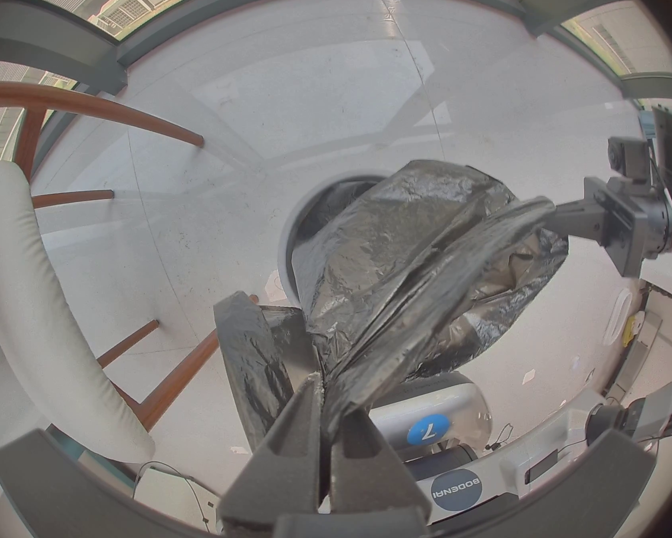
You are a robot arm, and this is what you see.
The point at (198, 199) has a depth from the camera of 43.1 cm.
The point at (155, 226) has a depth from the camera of 43.3 cm.
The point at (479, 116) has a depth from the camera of 42.4 cm.
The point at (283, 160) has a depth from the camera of 42.9 cm.
